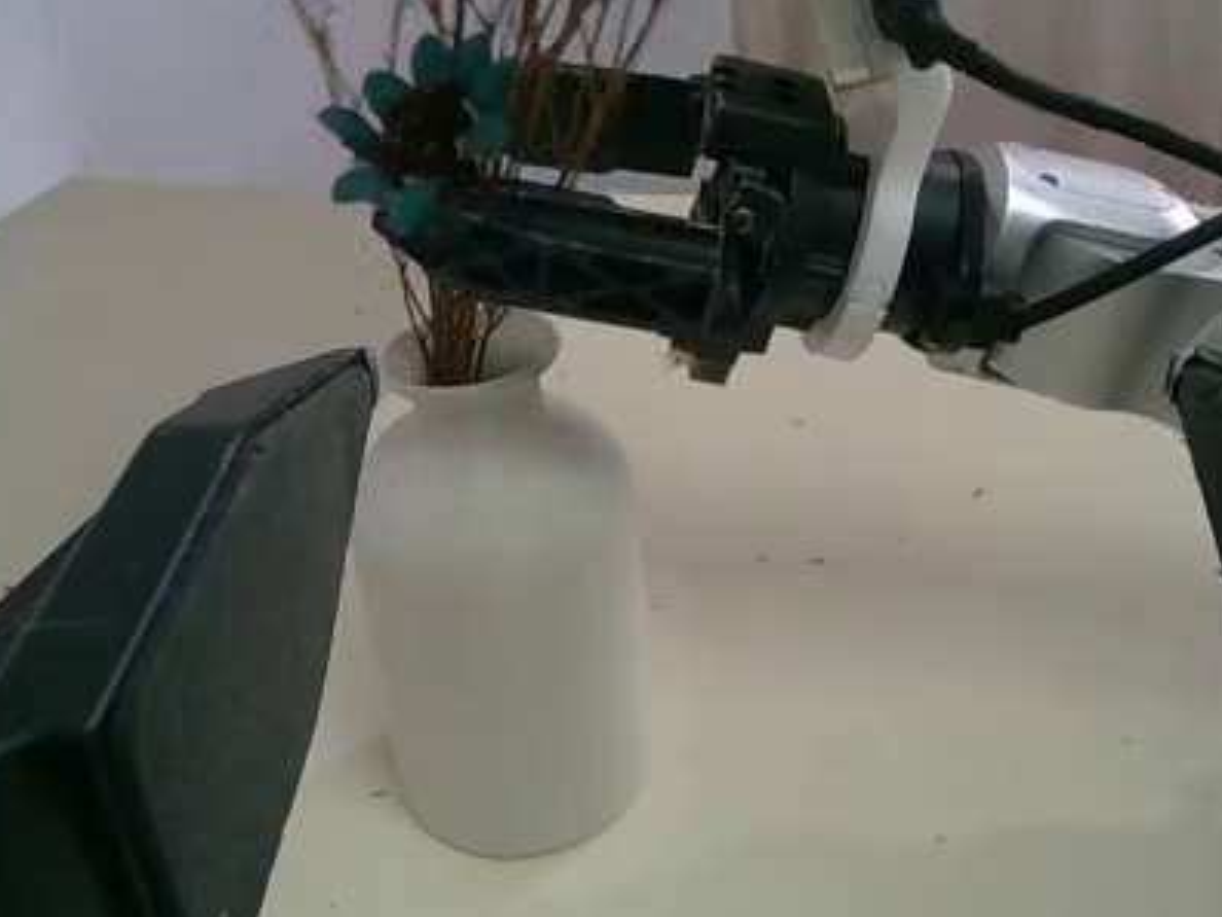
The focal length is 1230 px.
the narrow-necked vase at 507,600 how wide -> 72 millimeters
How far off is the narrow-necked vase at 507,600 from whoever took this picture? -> 293 millimeters
